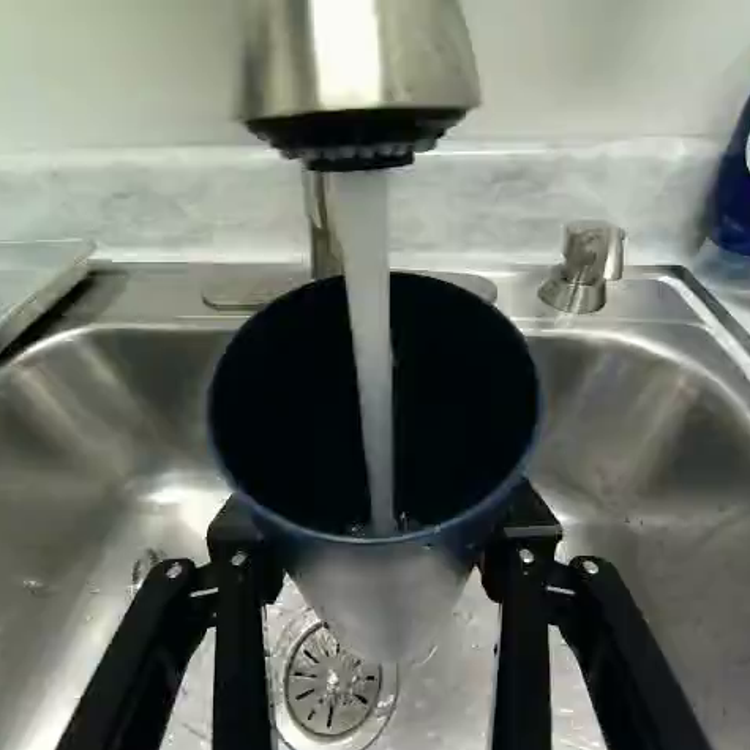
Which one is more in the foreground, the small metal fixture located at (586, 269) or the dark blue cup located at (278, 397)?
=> dark blue cup
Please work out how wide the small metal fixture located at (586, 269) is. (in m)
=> 0.044
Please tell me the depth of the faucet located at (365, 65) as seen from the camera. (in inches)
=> 2.5
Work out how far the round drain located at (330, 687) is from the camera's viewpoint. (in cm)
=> 32.1
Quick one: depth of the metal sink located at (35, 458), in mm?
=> 307
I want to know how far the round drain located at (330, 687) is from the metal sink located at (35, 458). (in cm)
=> 31.4
